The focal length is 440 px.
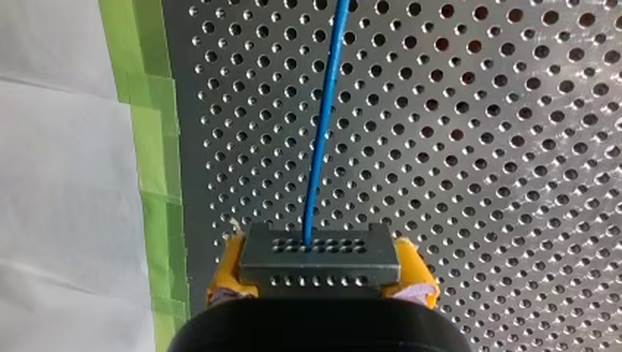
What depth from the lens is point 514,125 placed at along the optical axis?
300mm

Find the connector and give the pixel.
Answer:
[320,254]

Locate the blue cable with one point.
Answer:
(323, 123)

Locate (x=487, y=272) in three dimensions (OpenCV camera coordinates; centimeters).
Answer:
(14.2, 6.8, 36.0)

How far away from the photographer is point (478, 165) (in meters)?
0.32

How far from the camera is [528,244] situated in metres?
0.34

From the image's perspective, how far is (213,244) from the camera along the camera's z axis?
41.1 cm

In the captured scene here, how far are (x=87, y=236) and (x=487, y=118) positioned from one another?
0.40 m

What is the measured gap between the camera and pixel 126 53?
0.34 m

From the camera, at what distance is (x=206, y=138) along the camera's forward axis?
14.09 inches

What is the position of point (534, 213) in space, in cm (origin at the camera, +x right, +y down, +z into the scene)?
(16.3, 1.8, 32.7)

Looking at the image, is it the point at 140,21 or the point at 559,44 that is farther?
the point at 140,21

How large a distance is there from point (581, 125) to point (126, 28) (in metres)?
0.33

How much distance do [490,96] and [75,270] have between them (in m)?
0.45

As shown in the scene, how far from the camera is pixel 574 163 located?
11.94 inches

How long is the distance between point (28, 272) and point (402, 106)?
0.48 m

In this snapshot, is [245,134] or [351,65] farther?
[245,134]

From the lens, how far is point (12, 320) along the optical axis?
0.58 meters

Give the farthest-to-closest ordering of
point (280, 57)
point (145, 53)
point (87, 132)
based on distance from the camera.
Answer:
point (87, 132), point (145, 53), point (280, 57)
